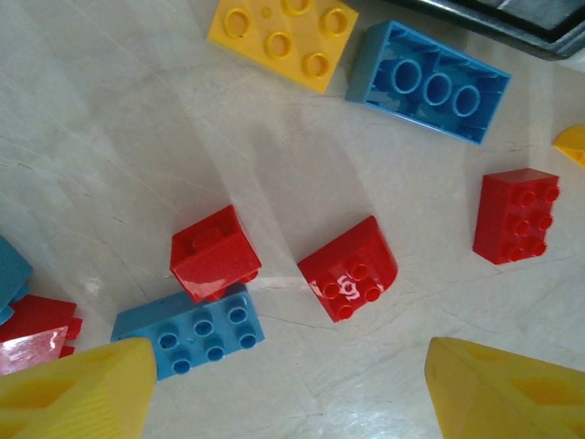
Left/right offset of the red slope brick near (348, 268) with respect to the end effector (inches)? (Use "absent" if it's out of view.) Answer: right 1.1
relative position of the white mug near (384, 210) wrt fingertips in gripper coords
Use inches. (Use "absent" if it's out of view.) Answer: absent
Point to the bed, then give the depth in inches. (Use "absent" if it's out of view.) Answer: absent
